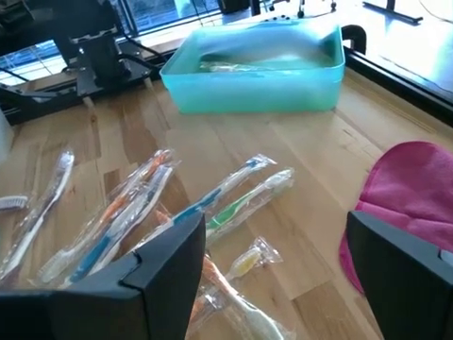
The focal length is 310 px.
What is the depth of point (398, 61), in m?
2.166
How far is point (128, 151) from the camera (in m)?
0.416
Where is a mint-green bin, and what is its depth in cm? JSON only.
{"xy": [253, 59], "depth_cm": 56.3}
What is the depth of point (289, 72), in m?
0.392
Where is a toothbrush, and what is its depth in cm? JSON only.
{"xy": [12, 263], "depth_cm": 29.5}
